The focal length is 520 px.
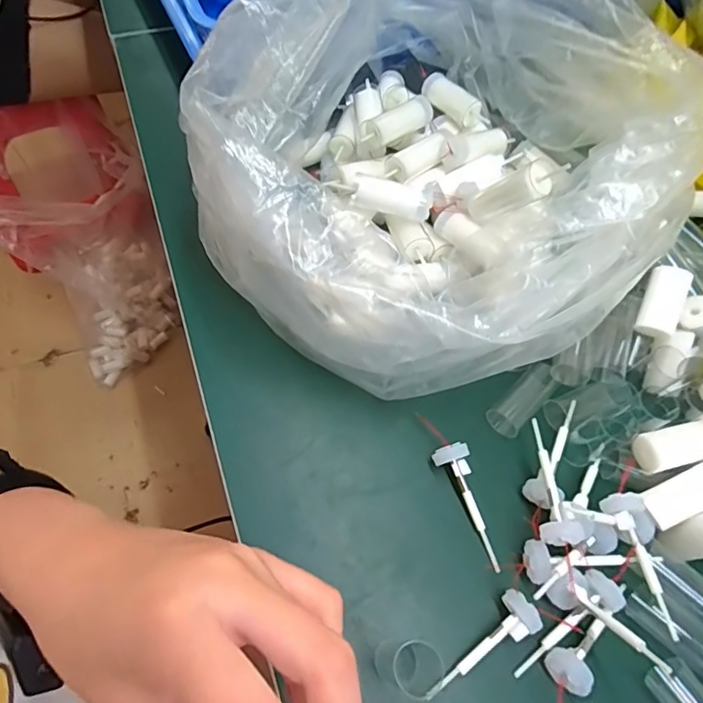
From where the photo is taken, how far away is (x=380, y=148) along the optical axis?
361 mm

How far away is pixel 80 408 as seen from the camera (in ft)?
3.509

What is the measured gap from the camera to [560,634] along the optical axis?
27.2 centimetres

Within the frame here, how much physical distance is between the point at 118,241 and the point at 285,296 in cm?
103.2

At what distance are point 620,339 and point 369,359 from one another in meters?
0.166

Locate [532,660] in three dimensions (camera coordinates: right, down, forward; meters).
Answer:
(0.088, 0.153, 0.267)

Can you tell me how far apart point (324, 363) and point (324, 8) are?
0.236 metres

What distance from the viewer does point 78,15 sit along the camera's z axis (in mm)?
822

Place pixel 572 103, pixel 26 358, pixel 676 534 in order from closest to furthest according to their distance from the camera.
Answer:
pixel 676 534 < pixel 572 103 < pixel 26 358

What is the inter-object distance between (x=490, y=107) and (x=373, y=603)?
0.382 meters

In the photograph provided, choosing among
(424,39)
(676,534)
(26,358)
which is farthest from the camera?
(26,358)

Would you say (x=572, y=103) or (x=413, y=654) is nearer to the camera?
(x=413, y=654)

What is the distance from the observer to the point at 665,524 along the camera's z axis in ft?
0.961

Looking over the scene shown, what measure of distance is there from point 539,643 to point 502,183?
0.810 feet

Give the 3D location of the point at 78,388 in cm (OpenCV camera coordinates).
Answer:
(-59.4, 7.9, 107.8)

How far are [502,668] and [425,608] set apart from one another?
0.045 m

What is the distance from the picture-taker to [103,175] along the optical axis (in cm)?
110.0

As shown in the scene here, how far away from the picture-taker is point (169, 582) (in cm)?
16.1

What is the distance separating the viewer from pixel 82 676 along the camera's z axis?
169 millimetres

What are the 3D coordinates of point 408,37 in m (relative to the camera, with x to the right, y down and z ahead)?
(0.043, -0.249, 0.403)

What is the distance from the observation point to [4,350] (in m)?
1.085

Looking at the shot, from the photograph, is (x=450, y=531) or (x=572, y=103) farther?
(x=572, y=103)

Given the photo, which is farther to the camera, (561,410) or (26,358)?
(26,358)
